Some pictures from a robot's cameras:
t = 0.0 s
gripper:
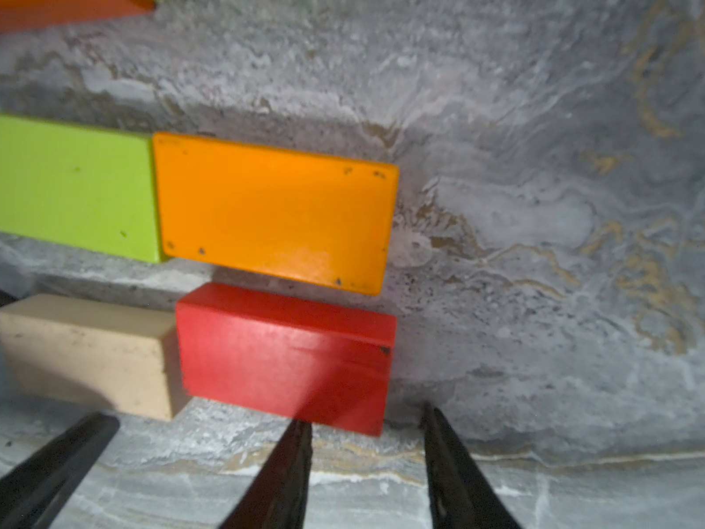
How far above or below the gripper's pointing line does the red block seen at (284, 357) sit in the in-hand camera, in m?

0.029 up

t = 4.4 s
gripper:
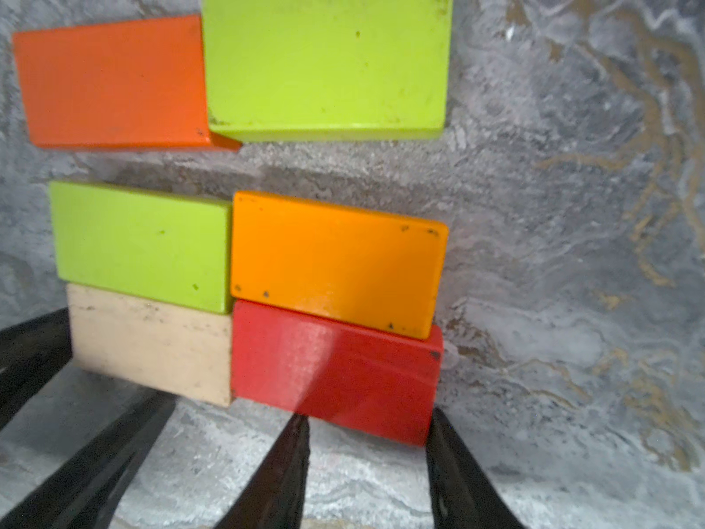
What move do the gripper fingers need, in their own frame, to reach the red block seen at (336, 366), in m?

0.010 left, 0.026 up, 0.002 back

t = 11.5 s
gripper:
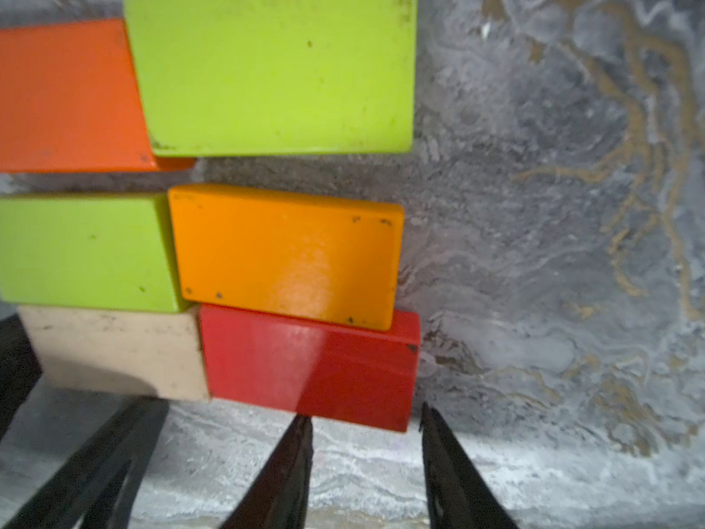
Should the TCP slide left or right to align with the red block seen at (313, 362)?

left

